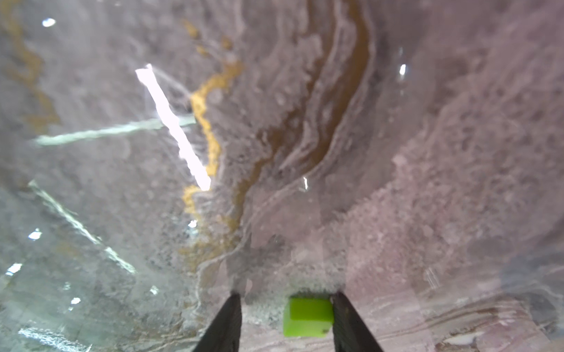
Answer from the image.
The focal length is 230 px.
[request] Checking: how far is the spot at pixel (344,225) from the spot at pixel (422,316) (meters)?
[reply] about 0.080 meters
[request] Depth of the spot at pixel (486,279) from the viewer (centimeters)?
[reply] about 8.5 centimeters
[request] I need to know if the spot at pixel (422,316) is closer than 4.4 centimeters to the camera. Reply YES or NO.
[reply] NO
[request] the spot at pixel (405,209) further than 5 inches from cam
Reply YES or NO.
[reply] NO
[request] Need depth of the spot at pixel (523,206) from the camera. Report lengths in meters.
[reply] about 0.059 meters
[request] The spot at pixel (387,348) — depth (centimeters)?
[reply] about 14.0 centimeters
